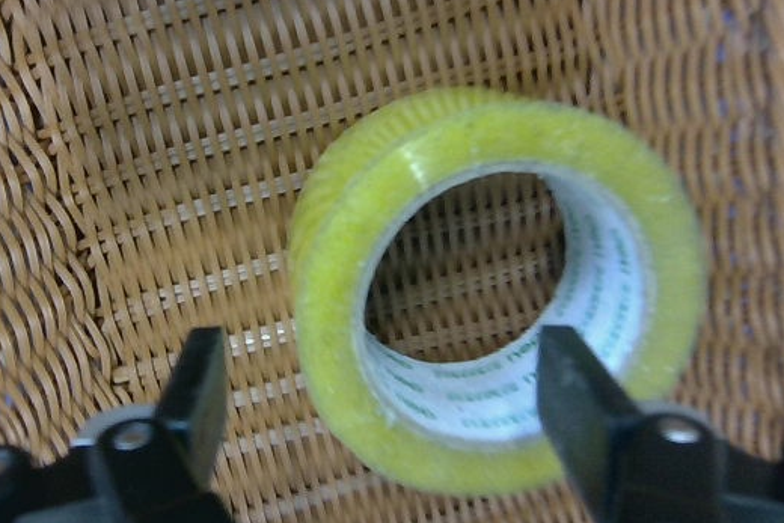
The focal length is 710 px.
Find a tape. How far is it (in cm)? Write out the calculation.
Pixel: (451, 425)
Endpoints: (294, 291), (704, 291)
Size in pixels = 704 − 294 = 410 px
Real size ≈ 10.9 cm
Distance from the camera = focal length × real size / size in pixels = 710 × 10.9 / 410 = 18.9 cm
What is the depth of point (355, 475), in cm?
25.2
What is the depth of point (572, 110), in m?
0.18
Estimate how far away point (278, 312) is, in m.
0.24
